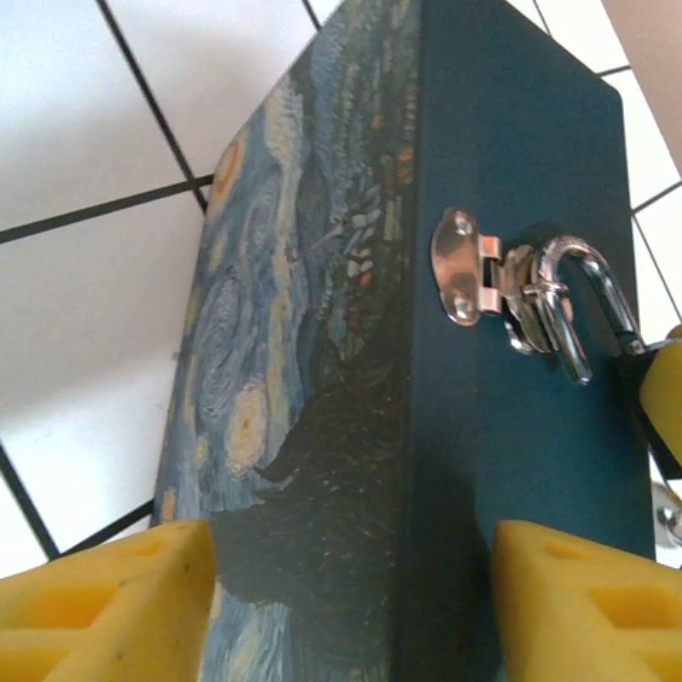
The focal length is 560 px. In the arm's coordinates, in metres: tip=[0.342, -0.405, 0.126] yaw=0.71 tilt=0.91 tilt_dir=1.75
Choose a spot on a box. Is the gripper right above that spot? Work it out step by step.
Box: at (516, 426)
Going straight down, the gripper lands at: (351, 548)
Error right in the image ≈ 0.029 m
Error up in the image ≈ 0.021 m
Image right, in the arm's axes = (cos(yaw), sin(yaw)) = (cos(0.71), sin(0.71)) = (0.758, 0.652)
Image up, in the arm's axes = (-sin(yaw), cos(yaw)) = (-0.652, 0.758)
Move = error right * image right + error up * image up = 0.029 * (0.758, 0.652) + 0.021 * (-0.652, 0.758) = (0.008, 0.035) m
New position = tip + move = (0.342, -0.405) + (0.008, 0.035) = (0.350, -0.370) m
Length of the move = sqrt(0.008^2 + 0.035^2) = 0.036 m
Lined up (within 0.02 m)? 0.036 >= 0.02, so no
